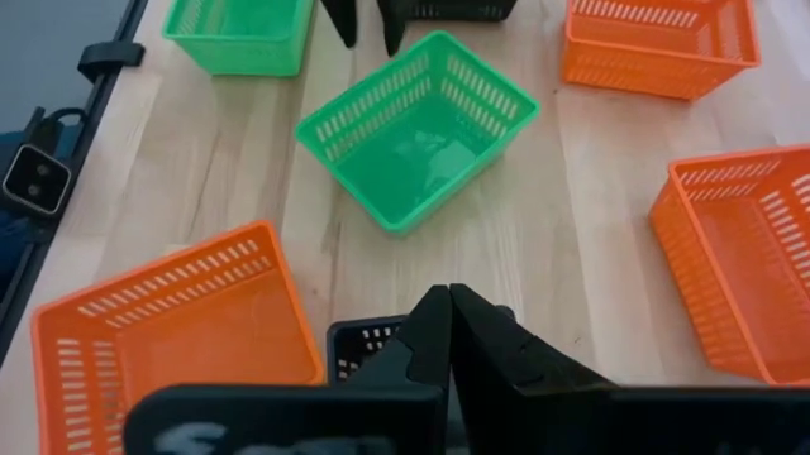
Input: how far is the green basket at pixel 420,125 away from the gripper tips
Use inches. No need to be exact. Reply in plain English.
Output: Estimated at 11 inches.
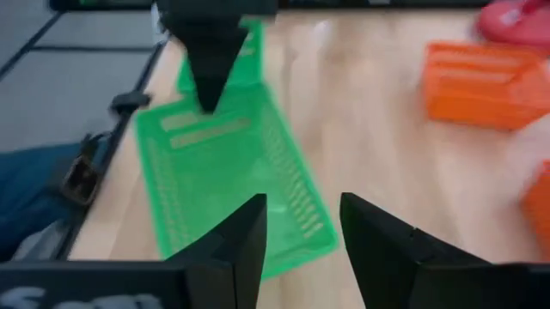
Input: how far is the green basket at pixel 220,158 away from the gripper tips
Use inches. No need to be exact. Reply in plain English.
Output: Estimated at 10 inches.
